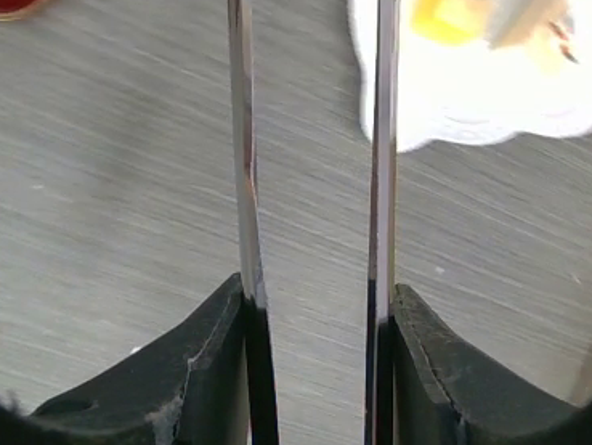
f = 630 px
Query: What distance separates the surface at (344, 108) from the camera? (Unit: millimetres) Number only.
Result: 341
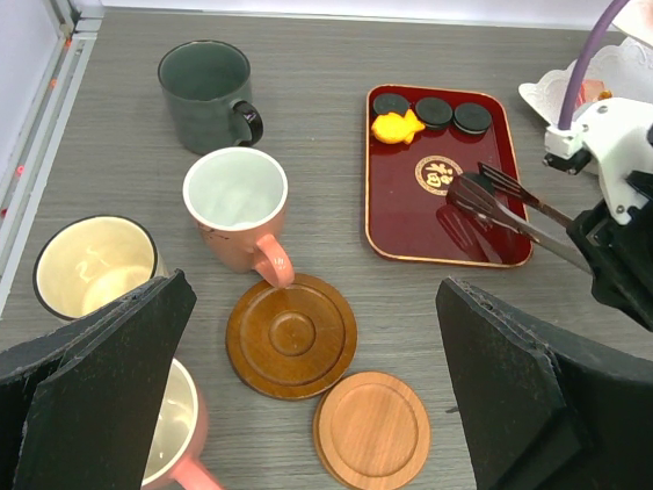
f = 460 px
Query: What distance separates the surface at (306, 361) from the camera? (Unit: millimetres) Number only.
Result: 376
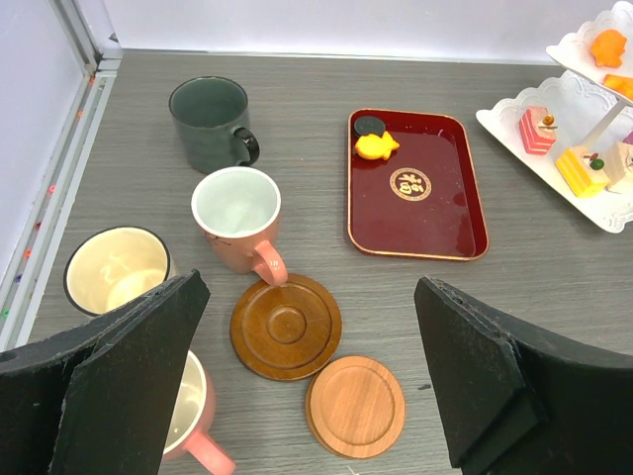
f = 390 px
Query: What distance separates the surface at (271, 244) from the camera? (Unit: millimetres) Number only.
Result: 361
